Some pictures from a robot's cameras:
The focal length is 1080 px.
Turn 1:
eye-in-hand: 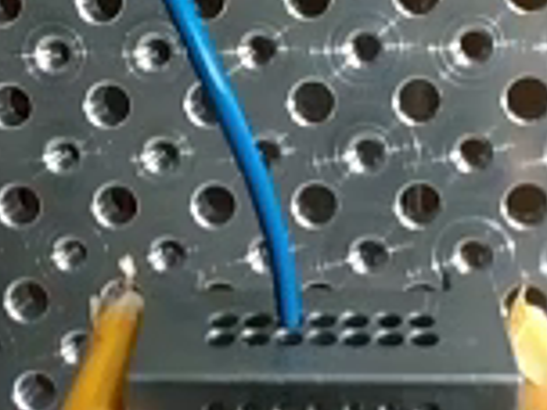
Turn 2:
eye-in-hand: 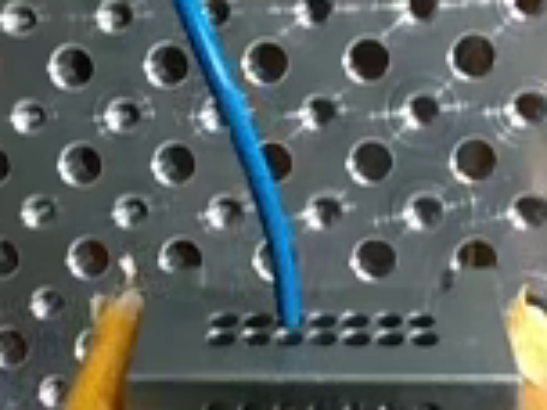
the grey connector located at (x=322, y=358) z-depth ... 11.5 cm
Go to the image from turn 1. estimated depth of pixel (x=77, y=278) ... 22.1 cm
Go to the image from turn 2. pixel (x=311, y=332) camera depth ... 11.8 cm
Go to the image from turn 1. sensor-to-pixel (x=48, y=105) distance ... 21.3 cm
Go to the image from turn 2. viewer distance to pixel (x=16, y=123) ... 22.5 cm
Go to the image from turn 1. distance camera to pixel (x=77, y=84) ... 21.1 cm
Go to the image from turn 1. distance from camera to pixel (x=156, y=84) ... 20.8 cm
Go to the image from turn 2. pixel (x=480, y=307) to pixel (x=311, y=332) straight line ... 1.9 cm
